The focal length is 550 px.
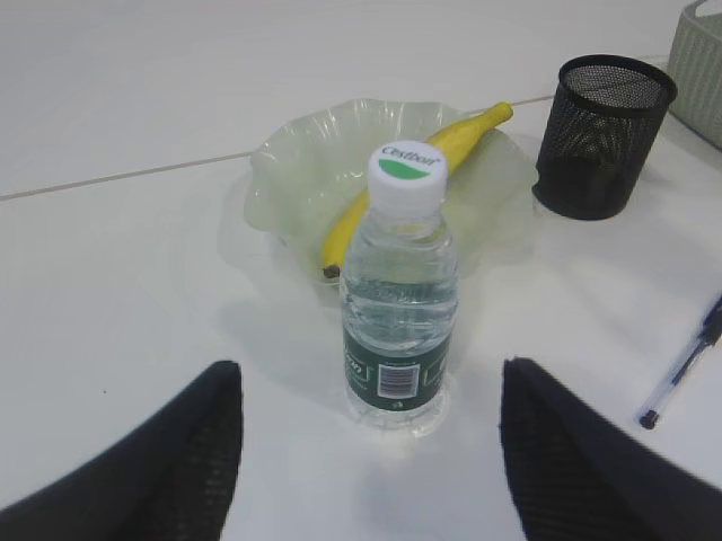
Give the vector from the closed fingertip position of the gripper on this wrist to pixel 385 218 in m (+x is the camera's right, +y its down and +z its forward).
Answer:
(0.007, -0.046, 0.108)

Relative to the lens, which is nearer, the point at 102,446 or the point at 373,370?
the point at 373,370

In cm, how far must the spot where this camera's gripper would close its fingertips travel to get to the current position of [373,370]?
16.4

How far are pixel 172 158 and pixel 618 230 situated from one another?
0.394 metres

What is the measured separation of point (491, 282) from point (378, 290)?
18.4cm

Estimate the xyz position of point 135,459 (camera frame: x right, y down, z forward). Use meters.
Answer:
(-0.032, 0.030, 0.080)

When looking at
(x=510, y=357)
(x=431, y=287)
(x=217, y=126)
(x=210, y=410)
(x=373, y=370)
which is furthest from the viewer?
(x=217, y=126)

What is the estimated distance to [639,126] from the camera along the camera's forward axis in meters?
0.395

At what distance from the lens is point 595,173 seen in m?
0.427

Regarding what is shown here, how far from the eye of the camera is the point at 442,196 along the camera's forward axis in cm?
22.6

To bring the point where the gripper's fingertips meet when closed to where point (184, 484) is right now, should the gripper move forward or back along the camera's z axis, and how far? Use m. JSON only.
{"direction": "back", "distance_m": 0.034}

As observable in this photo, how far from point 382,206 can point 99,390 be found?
23.7cm

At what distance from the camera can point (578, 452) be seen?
0.082 meters

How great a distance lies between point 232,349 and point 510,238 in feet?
0.667

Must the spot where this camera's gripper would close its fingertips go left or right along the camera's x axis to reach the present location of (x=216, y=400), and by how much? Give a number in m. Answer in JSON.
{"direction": "left", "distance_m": 0.028}

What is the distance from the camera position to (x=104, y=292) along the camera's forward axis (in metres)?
0.405

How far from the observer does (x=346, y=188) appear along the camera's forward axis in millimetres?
475

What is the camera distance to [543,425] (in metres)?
0.095

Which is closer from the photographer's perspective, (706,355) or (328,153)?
(706,355)

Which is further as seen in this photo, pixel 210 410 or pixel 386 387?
pixel 386 387

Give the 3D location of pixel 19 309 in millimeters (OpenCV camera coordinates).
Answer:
(-241, 41, 394)

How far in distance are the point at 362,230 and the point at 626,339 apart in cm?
23.0

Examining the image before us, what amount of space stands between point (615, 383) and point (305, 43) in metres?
0.520

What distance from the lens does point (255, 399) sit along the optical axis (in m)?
0.344

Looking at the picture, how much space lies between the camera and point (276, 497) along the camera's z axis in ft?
0.992

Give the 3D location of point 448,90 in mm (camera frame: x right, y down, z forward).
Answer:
(93, -174, 599)

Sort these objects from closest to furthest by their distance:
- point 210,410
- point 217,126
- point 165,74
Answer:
point 210,410
point 217,126
point 165,74
